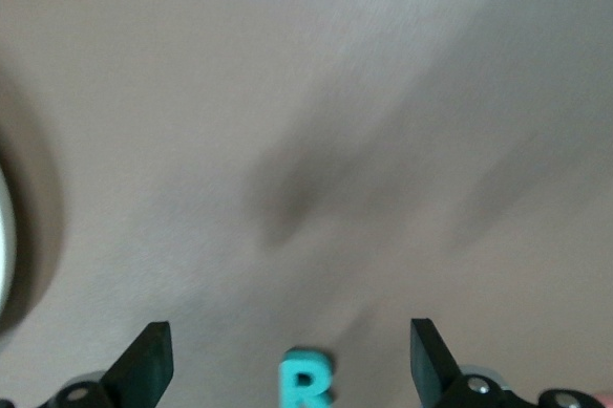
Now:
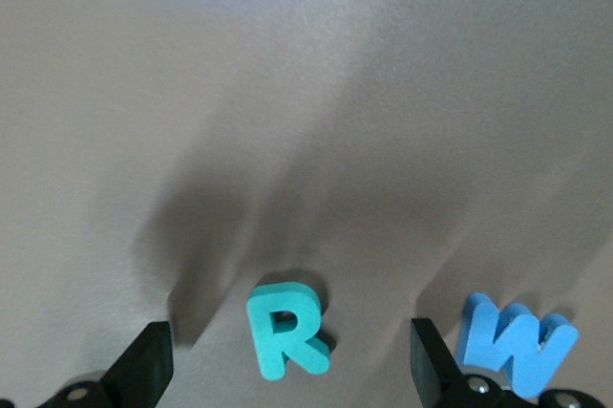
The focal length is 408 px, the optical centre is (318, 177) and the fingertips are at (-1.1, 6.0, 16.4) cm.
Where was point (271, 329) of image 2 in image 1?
[294, 384]
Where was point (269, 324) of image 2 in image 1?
[293, 380]
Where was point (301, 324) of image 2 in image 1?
[316, 383]
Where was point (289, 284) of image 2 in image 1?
[311, 355]
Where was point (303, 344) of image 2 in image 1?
[315, 396]
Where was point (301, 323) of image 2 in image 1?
[316, 383]
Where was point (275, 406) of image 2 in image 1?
out of view
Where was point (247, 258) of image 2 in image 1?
[281, 325]
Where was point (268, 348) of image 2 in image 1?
[288, 396]
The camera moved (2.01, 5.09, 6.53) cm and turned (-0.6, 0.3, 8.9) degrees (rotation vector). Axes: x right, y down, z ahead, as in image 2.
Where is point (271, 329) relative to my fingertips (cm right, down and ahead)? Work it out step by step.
In image 1: (294, 384)
Lens distortion: small
Corrected for the turn = (294, 384) rotated by (0.6, -0.3, -8.9) degrees = (324, 380)
Parallax in x = 324 - 271 = 53 px
Pixels from centre = 324 - 318 = 6 px
Depth = (focal length * move right - pixels from centre * move ahead) / parallax = (408 * 2.01 - 6 * 6.53) / 53 = (820.08 - 39.18) / 53 = 780.9 / 53 = 14.7 cm
Right of the camera = (x - centre x) * depth / focal length = (271 - 318) * 14.7 / 408 = -1.7 cm
Down from the camera = (y - centre y) * depth / focal length = (329 - 177) * 14.7 / 408 = 5.5 cm
From the fingertips = (right, down, depth) - fingertips = (-1.7, 5.5, 14.7) - (-1.1, 6.0, 16.4) = (-0.6, -0.5, -1.7) cm
Would the fingertips close on that exact spot? yes
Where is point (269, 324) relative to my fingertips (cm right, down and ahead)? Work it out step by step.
In image 1: (293, 380)
Lens distortion: small
Corrected for the turn = (293, 380) rotated by (0.6, -0.3, -8.9) degrees = (322, 376)
Parallax in x = 322 - 269 = 53 px
Pixels from centre = 322 - 318 = 4 px
Depth = (focal length * move right - pixels from centre * move ahead) / parallax = (408 * 2.01 - 4 * 6.53) / 53 = (820.08 - 26.12) / 53 = 793.96 / 53 = 15.0 cm
Right of the camera = (x - centre x) * depth / focal length = (269 - 318) * 15.0 / 408 = -1.8 cm
Down from the camera = (y - centre y) * depth / focal length = (324 - 177) * 15.0 / 408 = 5.4 cm
From the fingertips = (right, down, depth) - fingertips = (-1.8, 5.4, 15.0) - (-1.1, 6.0, 16.4) = (-0.7, -0.6, -1.4) cm
Would the fingertips close on that exact spot? yes
